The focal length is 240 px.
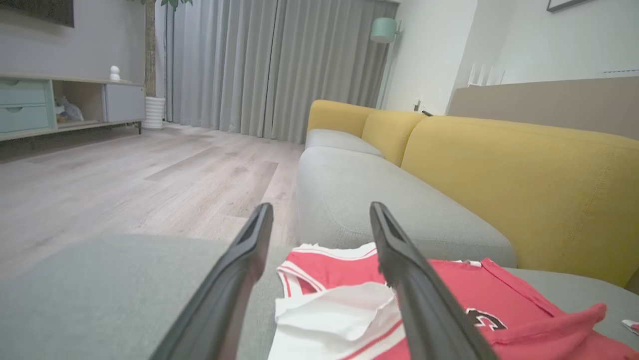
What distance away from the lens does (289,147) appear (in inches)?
125.52

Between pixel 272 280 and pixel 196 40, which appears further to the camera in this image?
pixel 196 40

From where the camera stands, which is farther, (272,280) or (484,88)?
(484,88)

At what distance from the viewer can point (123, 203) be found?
1.134m

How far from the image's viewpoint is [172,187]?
1.405 m

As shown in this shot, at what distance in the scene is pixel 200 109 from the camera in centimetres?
341.7

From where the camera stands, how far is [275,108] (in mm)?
3486

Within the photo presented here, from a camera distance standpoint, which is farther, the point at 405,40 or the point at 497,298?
the point at 405,40

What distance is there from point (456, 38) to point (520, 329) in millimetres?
2099

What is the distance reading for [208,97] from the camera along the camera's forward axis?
337.8cm

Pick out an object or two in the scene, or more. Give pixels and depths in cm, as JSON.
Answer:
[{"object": "garment", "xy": [340, 300], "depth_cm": 23.7}]

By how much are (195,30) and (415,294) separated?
4058 mm

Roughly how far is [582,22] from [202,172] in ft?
7.696

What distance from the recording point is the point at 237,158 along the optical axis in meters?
2.241

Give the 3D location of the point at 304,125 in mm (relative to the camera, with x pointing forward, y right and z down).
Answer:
(3582, -214, -950)

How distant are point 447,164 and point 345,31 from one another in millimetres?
2910

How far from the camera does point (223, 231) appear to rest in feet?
3.537

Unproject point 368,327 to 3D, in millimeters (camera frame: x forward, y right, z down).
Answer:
(220, 45, 125)
